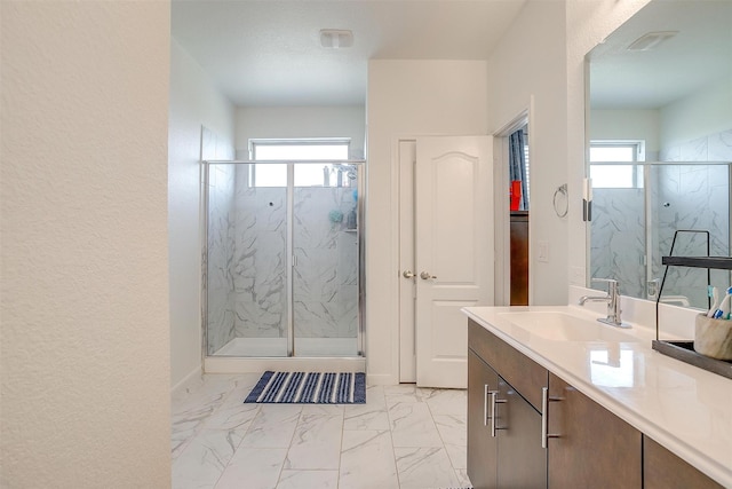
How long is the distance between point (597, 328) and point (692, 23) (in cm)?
109

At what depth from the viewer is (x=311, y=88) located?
368 centimetres

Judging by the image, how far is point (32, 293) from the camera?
521mm

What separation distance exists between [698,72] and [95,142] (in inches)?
67.0

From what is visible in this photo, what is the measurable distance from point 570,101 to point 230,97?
3.36 metres

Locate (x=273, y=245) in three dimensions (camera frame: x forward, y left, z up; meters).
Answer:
(3.56, 0.90, -0.01)

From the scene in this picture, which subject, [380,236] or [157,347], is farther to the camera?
[380,236]

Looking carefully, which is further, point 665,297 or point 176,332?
point 176,332

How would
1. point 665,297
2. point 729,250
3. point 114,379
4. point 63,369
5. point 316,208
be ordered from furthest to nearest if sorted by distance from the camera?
1. point 316,208
2. point 665,297
3. point 729,250
4. point 114,379
5. point 63,369

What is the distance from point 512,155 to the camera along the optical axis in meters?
3.44

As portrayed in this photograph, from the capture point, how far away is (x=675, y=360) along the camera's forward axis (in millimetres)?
975

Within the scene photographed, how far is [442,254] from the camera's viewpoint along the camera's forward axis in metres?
2.93

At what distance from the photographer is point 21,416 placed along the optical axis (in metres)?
0.50

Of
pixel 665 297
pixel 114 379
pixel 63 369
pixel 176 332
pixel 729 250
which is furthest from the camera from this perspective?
pixel 176 332

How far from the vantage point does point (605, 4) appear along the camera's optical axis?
5.23 ft

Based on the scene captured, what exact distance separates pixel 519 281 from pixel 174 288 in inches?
109

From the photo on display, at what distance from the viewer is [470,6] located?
239cm

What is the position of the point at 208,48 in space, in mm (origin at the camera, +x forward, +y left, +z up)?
(2918, 1256, 1562)

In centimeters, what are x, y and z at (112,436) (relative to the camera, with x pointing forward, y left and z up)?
(69, 48, -36)

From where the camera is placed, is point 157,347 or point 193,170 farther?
point 193,170

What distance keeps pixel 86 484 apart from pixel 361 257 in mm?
2899

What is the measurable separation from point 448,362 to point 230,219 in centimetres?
244

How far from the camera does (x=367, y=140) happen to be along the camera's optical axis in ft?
10.2
